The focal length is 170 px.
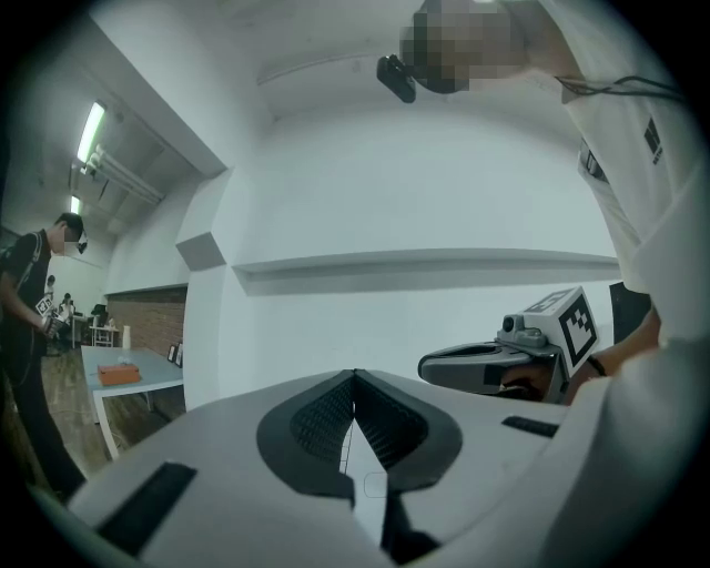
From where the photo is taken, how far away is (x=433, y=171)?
77.4 cm

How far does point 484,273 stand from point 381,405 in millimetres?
963

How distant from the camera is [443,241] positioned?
68.5 cm

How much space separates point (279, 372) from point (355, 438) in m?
0.547

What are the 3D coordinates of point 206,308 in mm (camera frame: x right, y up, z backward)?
(-867, -151, -793)

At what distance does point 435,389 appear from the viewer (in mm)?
71

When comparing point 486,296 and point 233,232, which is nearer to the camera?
point 486,296

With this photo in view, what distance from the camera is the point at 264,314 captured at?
36.61 inches

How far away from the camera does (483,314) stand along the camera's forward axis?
0.719 metres

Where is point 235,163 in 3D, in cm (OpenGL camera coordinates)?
(-83.3, 84.5, -88.0)

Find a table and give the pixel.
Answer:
(161, 376)

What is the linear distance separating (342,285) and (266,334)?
0.539 m

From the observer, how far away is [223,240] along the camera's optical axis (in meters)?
0.799

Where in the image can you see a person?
(28, 323)

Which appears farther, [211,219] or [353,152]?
[353,152]

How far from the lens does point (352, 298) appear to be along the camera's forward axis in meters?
0.857

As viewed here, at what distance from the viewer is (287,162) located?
98.0 centimetres

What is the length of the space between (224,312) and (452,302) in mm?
1213
